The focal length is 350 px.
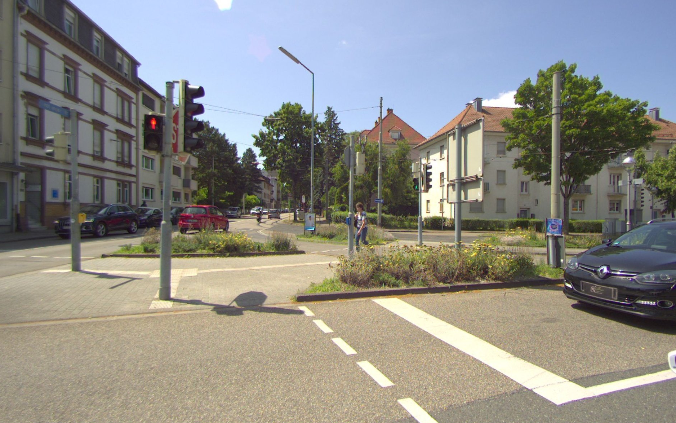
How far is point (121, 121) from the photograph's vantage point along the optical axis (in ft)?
95.7

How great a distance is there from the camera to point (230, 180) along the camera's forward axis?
58187mm

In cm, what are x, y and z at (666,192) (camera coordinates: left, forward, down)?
(-2608, 2789, -144)

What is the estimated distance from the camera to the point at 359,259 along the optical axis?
266 inches

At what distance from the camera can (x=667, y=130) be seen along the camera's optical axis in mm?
42109

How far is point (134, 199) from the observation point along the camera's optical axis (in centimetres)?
3131

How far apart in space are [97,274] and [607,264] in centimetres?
896

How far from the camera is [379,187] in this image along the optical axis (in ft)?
112

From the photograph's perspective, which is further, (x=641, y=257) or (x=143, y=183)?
(x=143, y=183)

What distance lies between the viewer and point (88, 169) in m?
24.8

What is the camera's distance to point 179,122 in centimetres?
566

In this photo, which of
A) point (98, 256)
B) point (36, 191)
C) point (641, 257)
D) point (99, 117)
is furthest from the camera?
point (99, 117)

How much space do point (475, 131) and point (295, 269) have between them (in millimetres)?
4982

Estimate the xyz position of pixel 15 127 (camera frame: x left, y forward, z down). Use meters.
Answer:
(16.74, 18.62, -4.21)

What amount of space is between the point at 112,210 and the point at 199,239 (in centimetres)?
1038

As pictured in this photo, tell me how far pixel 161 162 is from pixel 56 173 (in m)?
21.7

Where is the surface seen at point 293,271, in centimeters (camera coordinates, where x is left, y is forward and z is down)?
(98, 784, 127)

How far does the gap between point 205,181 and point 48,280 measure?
49.7 m

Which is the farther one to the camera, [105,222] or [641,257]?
[105,222]

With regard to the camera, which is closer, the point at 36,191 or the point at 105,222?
the point at 105,222

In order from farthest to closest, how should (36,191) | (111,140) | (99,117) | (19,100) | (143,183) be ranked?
(143,183), (111,140), (99,117), (36,191), (19,100)

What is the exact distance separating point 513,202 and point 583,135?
40.9ft

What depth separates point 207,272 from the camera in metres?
7.61
